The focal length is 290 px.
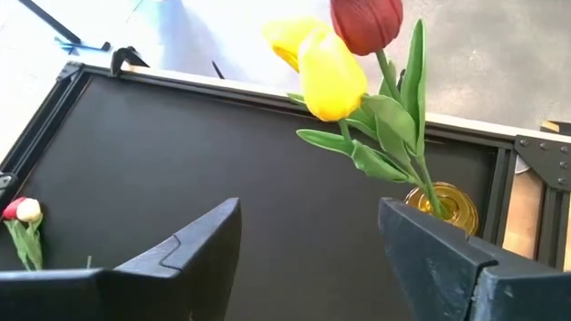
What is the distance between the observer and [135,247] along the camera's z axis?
0.496 m

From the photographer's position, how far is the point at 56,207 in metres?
0.585

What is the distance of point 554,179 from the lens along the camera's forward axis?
333 mm

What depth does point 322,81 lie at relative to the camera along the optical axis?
13.9cm

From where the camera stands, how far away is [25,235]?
554 millimetres

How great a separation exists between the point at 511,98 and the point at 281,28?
1.465 m

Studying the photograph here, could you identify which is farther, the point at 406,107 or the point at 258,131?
the point at 258,131

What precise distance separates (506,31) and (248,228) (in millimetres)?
1597

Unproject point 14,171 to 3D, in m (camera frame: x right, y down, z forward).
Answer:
(-0.587, 0.025, 0.641)

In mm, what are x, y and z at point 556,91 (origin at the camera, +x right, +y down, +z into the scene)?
(1129, -290, 1197)

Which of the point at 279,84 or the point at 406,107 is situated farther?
the point at 279,84

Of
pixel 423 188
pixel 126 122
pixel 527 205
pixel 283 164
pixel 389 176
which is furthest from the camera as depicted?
pixel 126 122

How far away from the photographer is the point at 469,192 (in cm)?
37.4

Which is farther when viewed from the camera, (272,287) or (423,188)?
(272,287)

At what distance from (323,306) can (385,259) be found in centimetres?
10.1

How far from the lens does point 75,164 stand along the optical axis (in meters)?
0.616

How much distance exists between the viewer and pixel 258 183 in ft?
1.547

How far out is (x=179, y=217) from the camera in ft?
1.615

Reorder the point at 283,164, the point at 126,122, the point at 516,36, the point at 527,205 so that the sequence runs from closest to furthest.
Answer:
1. the point at 527,205
2. the point at 283,164
3. the point at 126,122
4. the point at 516,36

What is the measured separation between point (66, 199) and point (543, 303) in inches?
28.40

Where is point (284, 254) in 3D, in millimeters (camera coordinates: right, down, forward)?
(-2, 133, 417)

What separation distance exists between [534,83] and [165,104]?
1474 millimetres

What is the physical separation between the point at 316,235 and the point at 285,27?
0.309 m
